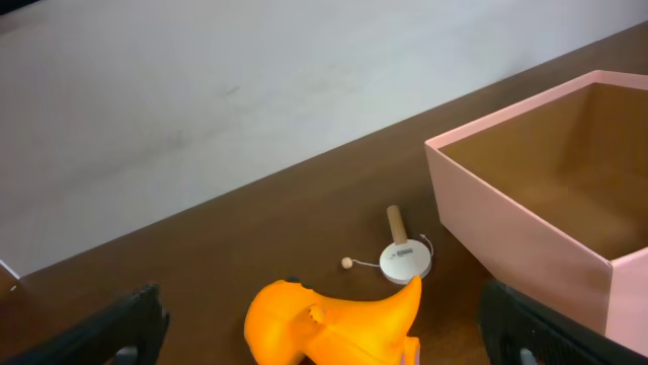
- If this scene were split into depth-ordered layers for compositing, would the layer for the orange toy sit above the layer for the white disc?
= yes
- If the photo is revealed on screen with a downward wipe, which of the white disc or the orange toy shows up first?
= the white disc
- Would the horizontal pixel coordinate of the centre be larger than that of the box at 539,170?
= no
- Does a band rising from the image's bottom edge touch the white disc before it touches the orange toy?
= no
